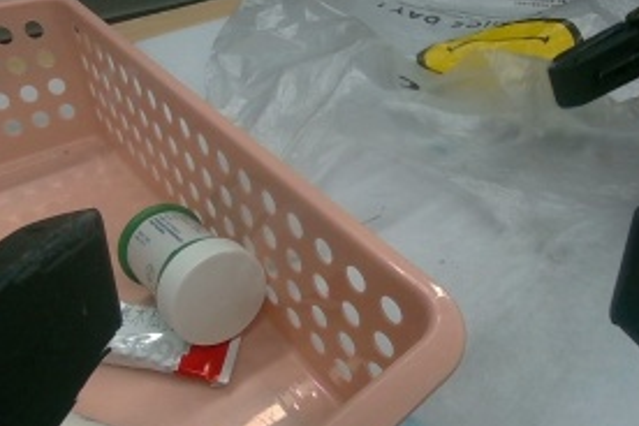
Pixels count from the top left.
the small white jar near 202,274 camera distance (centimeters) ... 17.9
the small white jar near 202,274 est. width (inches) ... 1.3
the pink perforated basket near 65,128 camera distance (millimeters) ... 300
